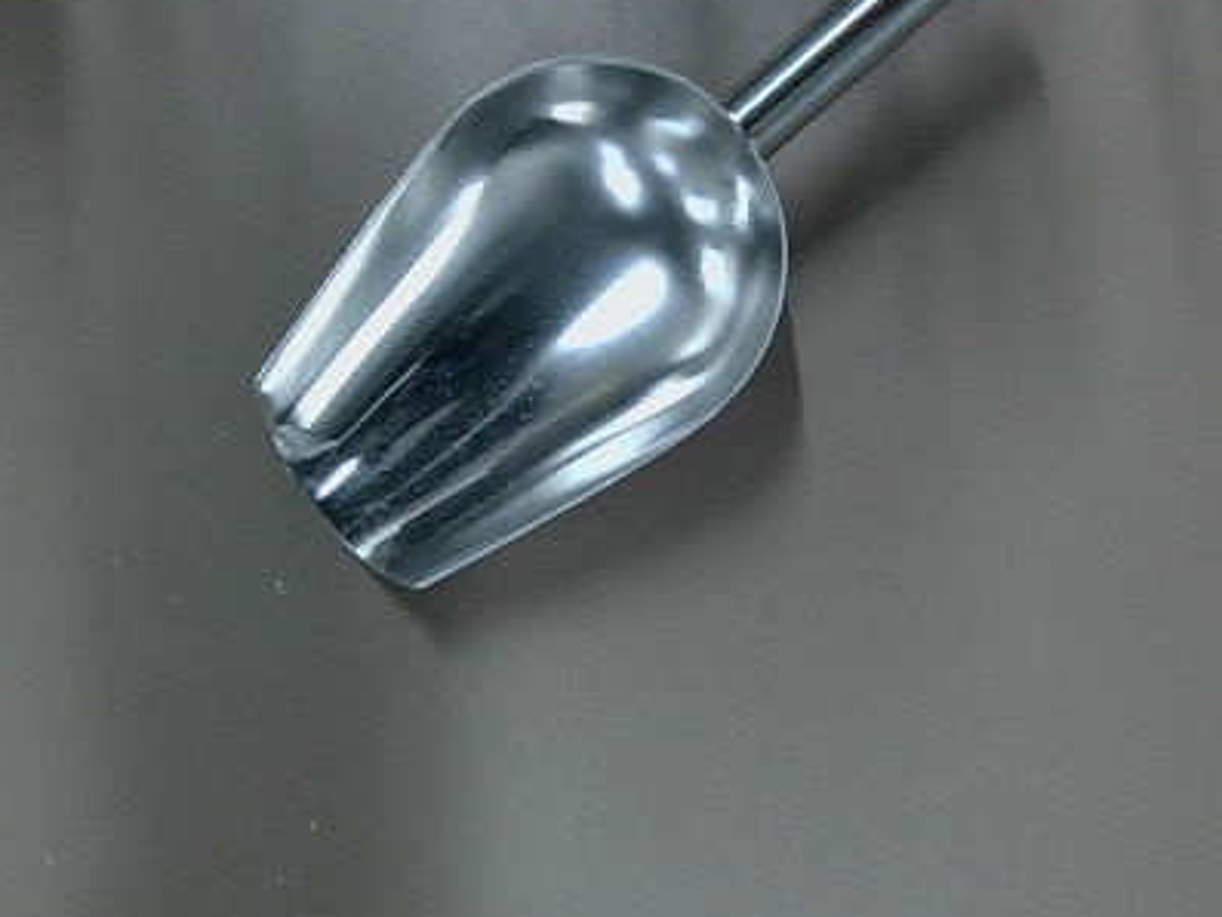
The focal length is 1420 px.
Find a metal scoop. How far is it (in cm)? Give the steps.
Location: (564, 290)
Edges: (554, 61), (782, 290)
Size in the image = √((782 − 554)² + (290 − 61)²) = 323 px
Actual size ≈ 7.7 cm
Distance = focal length × actual size / size in the image = 1420 × 7.7 / 323 = 33.9 cm
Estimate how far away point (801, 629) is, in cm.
36.7
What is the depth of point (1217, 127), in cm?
37.7
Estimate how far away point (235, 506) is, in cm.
37.5
